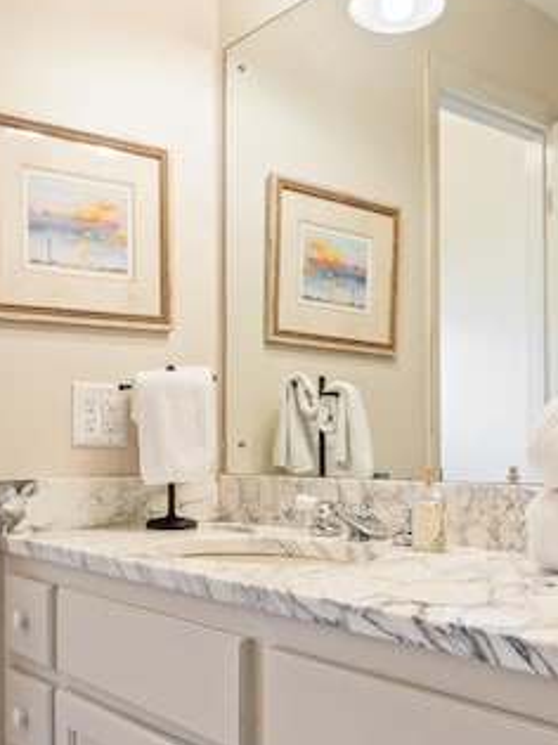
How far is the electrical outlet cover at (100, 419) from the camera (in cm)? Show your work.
Endpoints: (100, 381), (100, 448)
Physical size: about 14.1 cm
Size in the image = 448 - 381 = 67 px
Focal length: about 820 px
Depth = focal length * physical size / size in the image = 820 * 14.1 / 67 = 172.6 cm
